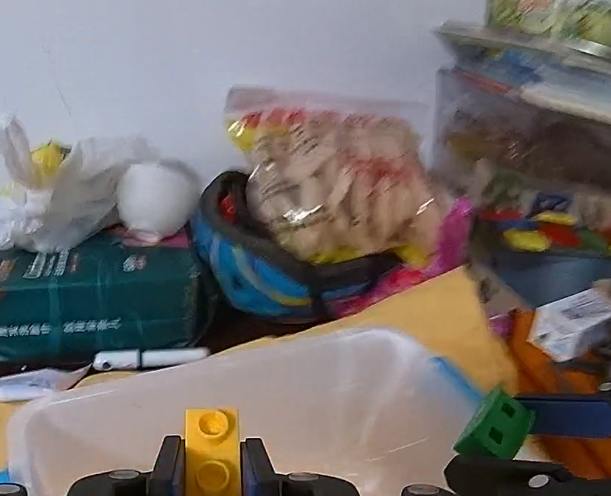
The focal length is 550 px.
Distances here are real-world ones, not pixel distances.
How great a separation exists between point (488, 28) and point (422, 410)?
18.39 inches

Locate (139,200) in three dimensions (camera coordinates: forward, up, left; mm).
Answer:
(623, 59, 193)

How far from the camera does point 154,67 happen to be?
677 millimetres

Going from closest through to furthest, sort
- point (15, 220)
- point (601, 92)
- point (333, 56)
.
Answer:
point (601, 92), point (15, 220), point (333, 56)

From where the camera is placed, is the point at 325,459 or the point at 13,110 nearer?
the point at 325,459

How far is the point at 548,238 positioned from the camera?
592 millimetres

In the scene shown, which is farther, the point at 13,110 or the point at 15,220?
the point at 13,110

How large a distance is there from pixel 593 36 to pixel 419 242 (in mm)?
313

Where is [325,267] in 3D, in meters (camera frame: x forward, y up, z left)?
(0.614, -0.022, -0.023)

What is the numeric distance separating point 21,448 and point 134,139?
17.90 inches

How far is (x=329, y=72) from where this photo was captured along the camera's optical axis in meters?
0.741

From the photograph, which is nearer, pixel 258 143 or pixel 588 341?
pixel 588 341

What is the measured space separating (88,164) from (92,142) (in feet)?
0.095

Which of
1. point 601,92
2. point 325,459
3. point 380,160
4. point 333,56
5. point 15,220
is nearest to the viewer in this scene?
point 325,459

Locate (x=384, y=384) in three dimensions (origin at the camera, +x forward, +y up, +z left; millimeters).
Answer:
(390, -97, -60)

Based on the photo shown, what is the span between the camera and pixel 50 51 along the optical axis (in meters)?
0.627

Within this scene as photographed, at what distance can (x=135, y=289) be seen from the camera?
56.5 cm

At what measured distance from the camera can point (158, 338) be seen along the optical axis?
0.585 metres

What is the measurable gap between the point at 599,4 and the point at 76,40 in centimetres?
60.9

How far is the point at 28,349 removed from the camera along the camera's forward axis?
552 millimetres

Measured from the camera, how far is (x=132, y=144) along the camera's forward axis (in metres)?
0.625

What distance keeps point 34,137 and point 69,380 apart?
1.176 feet

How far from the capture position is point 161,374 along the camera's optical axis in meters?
0.322
